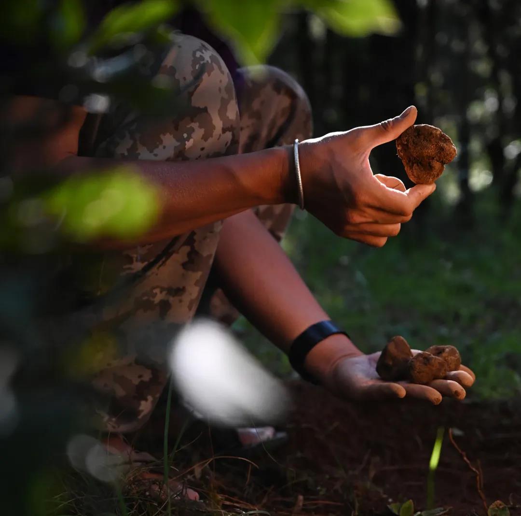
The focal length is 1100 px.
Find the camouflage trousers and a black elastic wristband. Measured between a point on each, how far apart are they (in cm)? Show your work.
Camouflage trousers: at (193, 250), depth: about 115.8 cm
Black elastic wristband: at (309, 345), depth: about 123.4 cm
Offset in the image plane: about 16.4 cm
Depth offset = 123.4 - 115.8 = 7.6 cm
Distance = sqrt(offset in the image plane^2 + depth offset^2) = sqrt(16.4^2 + 7.6^2) = 18.1 cm
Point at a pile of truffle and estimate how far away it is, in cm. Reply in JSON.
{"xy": [417, 363], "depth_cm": 113.5}
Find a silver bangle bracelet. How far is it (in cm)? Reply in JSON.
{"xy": [298, 175], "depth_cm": 104.2}
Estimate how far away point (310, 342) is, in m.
1.23
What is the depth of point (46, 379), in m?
0.64
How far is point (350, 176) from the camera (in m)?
1.04
